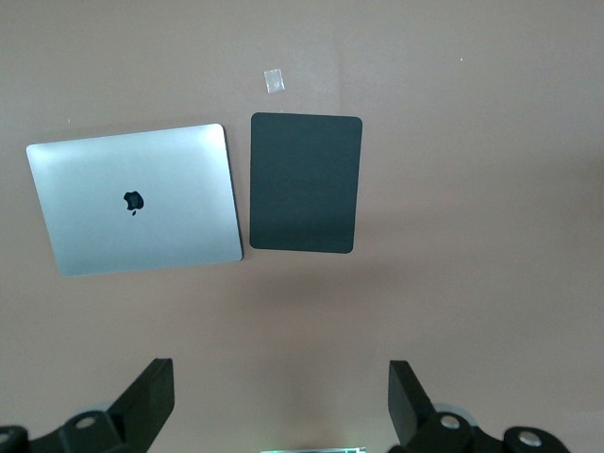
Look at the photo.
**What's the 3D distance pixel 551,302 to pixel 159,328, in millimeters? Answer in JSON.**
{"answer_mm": 648}

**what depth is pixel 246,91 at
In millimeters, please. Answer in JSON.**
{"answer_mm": 526}

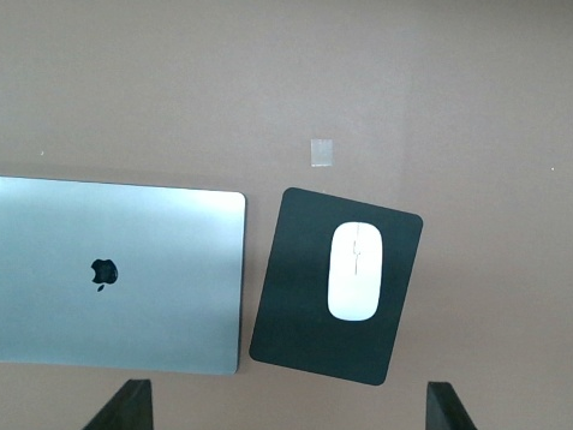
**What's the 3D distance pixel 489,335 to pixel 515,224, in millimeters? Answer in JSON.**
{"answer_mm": 135}

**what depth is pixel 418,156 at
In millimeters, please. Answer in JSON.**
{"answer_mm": 518}

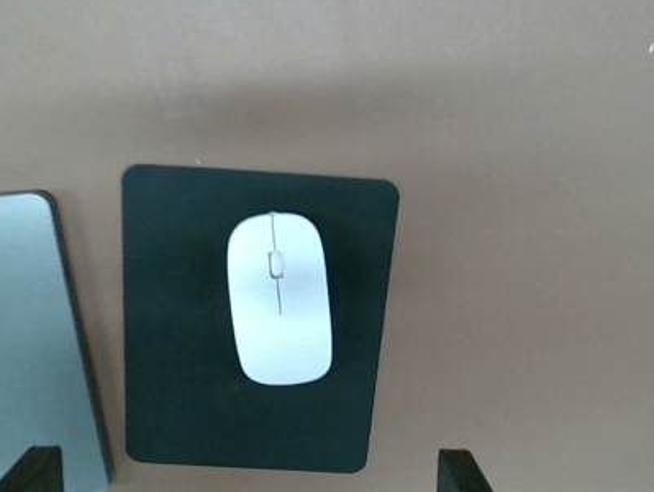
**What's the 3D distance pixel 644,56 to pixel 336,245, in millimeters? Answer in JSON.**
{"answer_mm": 204}

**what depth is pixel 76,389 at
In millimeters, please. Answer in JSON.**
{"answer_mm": 393}

